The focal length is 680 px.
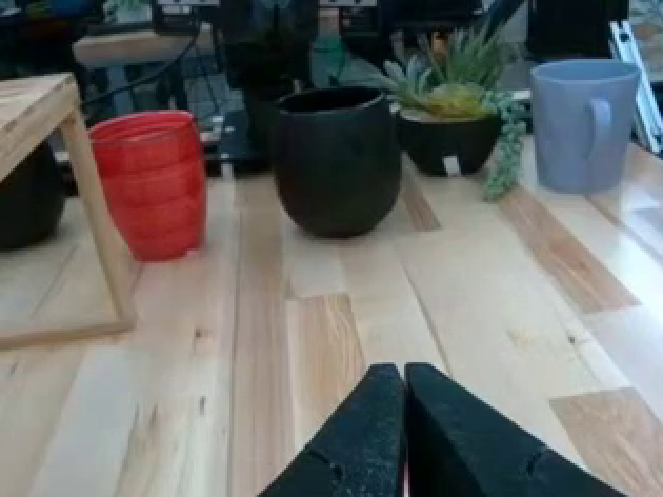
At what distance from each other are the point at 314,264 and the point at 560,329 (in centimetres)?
20.0

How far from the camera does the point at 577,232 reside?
539 millimetres

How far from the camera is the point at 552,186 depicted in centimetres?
62.0

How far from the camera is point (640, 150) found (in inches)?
27.67

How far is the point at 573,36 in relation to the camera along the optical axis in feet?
2.560

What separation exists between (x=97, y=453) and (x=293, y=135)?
0.280 m

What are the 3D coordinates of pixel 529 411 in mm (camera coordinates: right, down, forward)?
(101, 84, 345)

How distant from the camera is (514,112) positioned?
69.4 cm

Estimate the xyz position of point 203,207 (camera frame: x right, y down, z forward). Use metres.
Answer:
(-0.110, -0.035, 0.587)

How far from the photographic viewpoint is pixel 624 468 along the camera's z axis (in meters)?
0.303

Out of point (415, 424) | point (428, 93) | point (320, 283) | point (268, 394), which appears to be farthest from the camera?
point (428, 93)

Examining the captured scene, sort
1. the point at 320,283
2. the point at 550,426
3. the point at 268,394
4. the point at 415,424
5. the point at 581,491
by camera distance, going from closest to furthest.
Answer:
the point at 581,491
the point at 415,424
the point at 550,426
the point at 268,394
the point at 320,283

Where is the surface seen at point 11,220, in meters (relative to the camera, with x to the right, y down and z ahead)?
(-0.285, -0.025, 0.609)

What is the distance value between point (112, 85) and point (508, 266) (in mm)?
2112

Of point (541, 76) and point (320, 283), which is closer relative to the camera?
point (320, 283)

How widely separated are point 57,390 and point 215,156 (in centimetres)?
40.3

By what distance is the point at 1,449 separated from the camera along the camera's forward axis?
36.2 centimetres

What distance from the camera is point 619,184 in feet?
2.036

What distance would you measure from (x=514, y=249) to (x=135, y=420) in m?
0.304

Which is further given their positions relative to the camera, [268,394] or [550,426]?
[268,394]

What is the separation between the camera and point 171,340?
452 mm

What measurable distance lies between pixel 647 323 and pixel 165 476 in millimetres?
293
